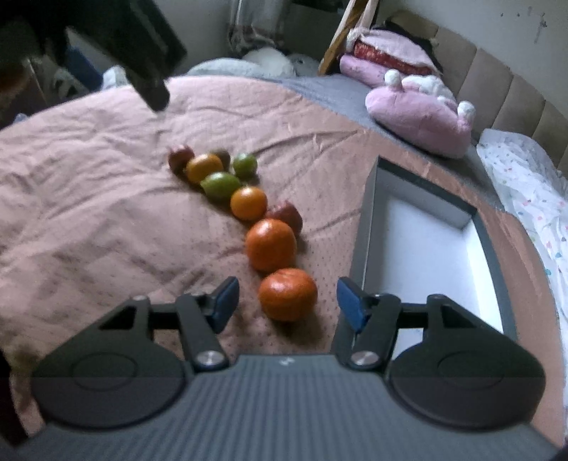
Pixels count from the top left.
Which is the closer of the two, the spot at x=250, y=79 or the open grey box near x=369, y=227?
Options: the open grey box near x=369, y=227 | the spot at x=250, y=79
Answer: the open grey box near x=369, y=227
Which is the closer of the two, the spot at x=195, y=120 or the pink bedspread near x=106, y=212?
Options: the pink bedspread near x=106, y=212 | the spot at x=195, y=120
Answer: the pink bedspread near x=106, y=212
Which is the closer of the two, the spot at x=328, y=372 or the spot at x=91, y=157?
Options: the spot at x=328, y=372 | the spot at x=91, y=157
Answer: the spot at x=328, y=372
Which is the closer of the two, the spot at x=100, y=402 or the spot at x=337, y=177?
Options: the spot at x=337, y=177 | the spot at x=100, y=402
Answer: the spot at x=100, y=402
Work out how far the spot at x=257, y=440 is from the camera's viewpoint.
Options: 32mm | 19mm
Answer: 32mm
